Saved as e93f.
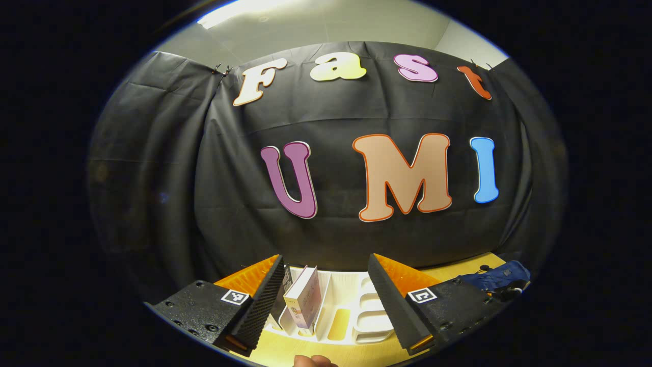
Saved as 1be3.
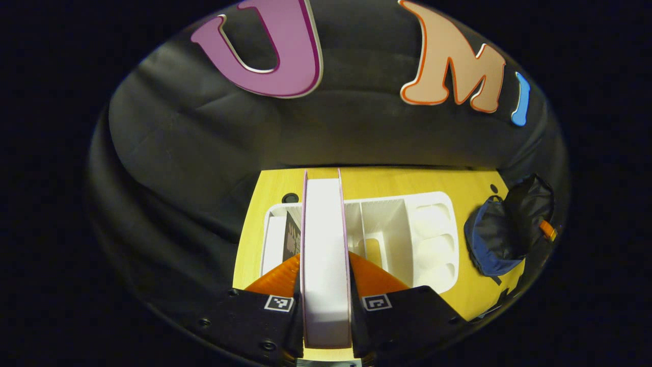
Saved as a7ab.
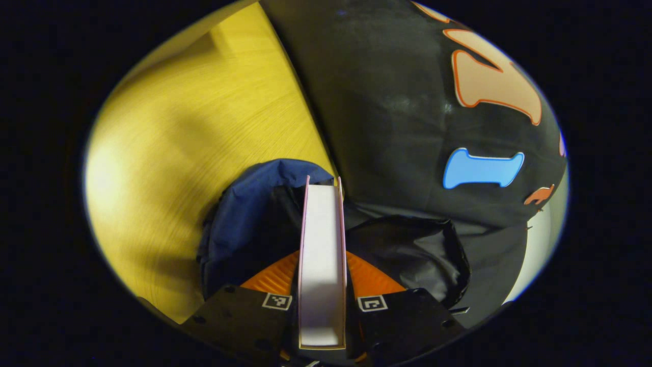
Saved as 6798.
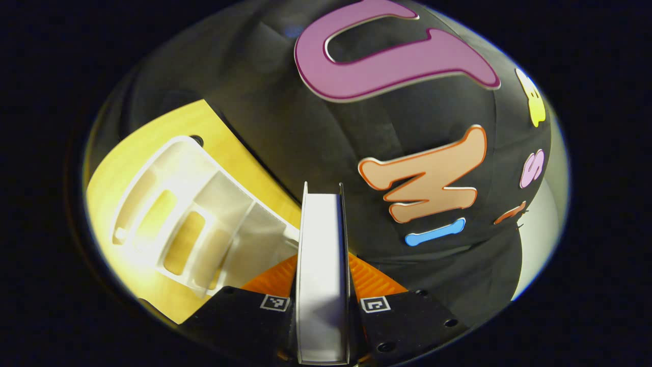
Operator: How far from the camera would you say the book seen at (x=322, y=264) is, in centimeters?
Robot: 9.9 centimeters, roughly.
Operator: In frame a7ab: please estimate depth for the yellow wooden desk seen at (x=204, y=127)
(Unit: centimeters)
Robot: Somewhere near 14.5 centimeters.
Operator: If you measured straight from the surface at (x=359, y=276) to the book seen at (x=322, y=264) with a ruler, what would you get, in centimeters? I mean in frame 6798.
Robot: Approximately 2.7 centimeters.
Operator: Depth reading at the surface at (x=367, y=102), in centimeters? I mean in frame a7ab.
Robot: Around 28.5 centimeters.
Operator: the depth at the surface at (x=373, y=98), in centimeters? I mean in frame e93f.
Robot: Its depth is about 46.4 centimeters.
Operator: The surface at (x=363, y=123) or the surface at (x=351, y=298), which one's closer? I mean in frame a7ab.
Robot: The surface at (x=351, y=298), it seems.
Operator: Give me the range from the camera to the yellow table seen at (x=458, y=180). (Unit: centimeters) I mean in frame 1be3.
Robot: I'd say 48.9 centimeters.
